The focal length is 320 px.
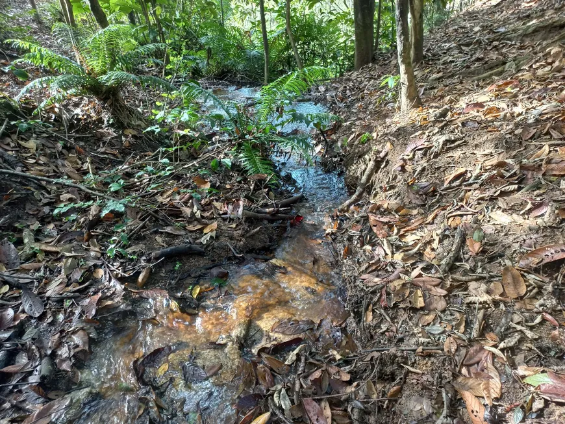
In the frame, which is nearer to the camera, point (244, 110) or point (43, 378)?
point (43, 378)

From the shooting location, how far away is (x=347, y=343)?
2.32 m

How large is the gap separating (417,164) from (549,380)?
6.92 ft

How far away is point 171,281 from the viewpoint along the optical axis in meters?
2.76

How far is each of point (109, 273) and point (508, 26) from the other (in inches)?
273

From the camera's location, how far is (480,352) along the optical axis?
1.79 meters

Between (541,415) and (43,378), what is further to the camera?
(43,378)

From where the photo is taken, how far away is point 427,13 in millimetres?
9805

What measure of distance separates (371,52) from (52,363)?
26.1 feet

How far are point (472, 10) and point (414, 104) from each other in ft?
23.1

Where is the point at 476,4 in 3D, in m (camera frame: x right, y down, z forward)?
(5.94, -6.37, 9.73)

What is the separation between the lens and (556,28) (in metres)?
4.19

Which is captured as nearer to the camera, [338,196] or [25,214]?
[25,214]

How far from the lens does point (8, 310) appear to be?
2.21m

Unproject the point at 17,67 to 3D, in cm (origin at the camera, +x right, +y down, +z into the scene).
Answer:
(-449, -246, 539)

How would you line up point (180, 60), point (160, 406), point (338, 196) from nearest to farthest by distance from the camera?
point (160, 406), point (338, 196), point (180, 60)

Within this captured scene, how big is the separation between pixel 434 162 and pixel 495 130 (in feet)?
1.95

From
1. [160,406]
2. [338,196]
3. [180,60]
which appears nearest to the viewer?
[160,406]

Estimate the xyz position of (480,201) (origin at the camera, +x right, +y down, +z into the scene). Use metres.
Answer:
(1.54, -0.08, 2.47)

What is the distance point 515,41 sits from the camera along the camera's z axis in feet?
15.3

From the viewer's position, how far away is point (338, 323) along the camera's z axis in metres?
2.48

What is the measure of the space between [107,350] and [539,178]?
3308 millimetres

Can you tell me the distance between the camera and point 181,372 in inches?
83.6
